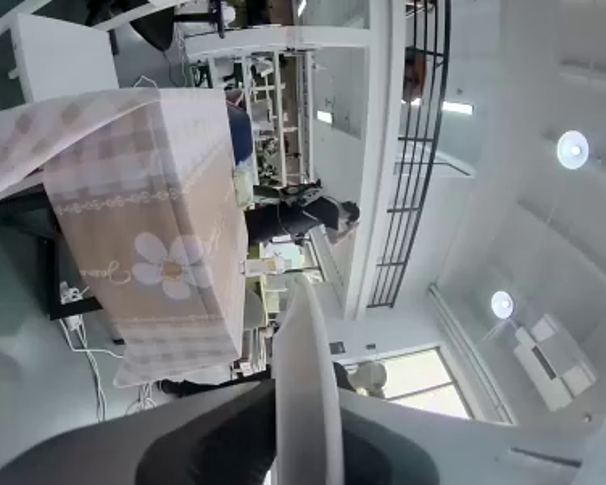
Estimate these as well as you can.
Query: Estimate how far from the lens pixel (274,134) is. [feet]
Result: Its depth is about 11 feet.
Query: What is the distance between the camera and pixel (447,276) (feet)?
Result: It's 18 feet away.
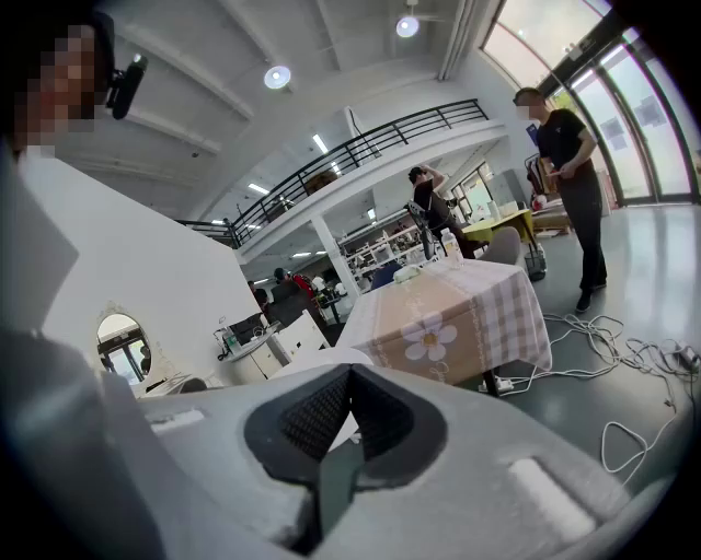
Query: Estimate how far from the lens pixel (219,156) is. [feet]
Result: Its depth is about 9 feet.
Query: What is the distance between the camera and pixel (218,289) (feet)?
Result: It's 5 feet away.
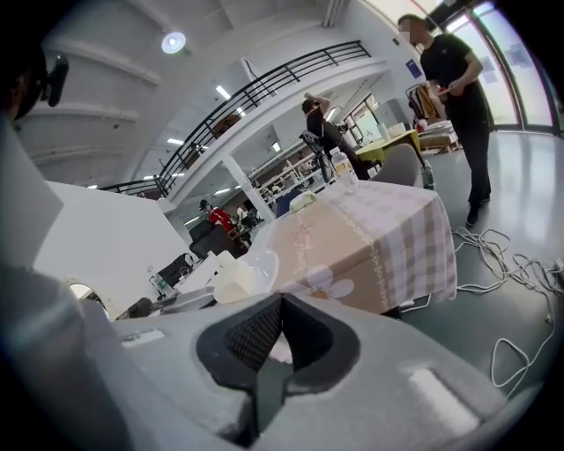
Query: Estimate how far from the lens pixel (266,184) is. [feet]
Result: Its depth is about 11 feet.
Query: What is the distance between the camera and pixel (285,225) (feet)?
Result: It's 2 feet away.
